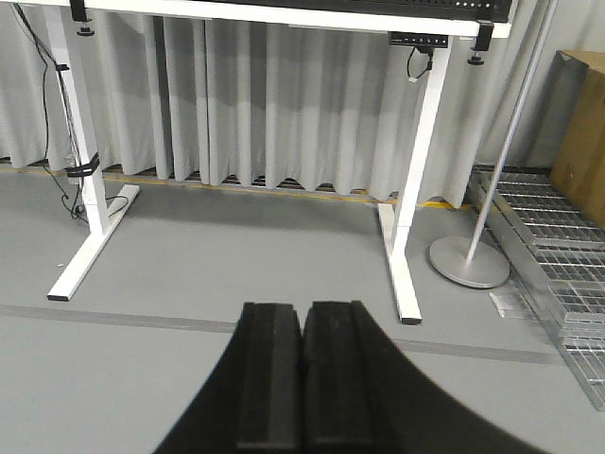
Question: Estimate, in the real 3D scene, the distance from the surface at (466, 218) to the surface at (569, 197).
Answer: Roughly 39cm.

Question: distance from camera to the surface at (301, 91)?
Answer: Roughly 184cm.

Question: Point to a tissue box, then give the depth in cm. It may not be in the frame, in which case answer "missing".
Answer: missing

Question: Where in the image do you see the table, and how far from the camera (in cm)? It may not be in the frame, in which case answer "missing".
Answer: (285, 15), 101cm

